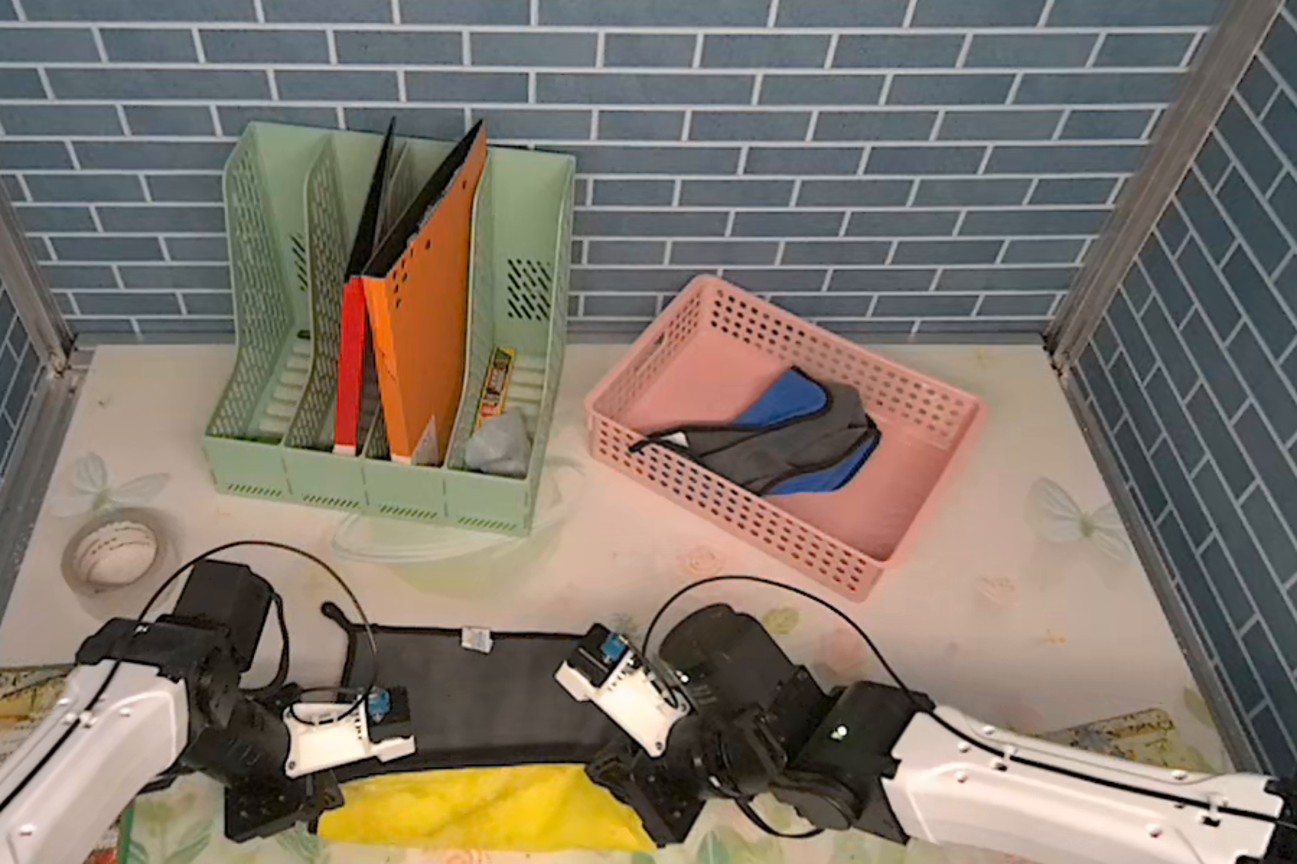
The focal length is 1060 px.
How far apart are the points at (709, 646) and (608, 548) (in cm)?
38.5
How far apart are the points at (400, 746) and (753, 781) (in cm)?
24.8
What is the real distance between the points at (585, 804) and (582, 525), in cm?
31.7
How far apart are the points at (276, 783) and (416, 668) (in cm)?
23.1
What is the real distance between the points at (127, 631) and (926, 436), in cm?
83.6
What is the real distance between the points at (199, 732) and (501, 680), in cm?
38.7
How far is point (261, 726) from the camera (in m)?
0.728
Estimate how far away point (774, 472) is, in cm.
105.5
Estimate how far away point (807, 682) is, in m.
0.666
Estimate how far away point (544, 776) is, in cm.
81.8
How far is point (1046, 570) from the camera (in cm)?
106.2
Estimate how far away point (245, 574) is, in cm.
73.1
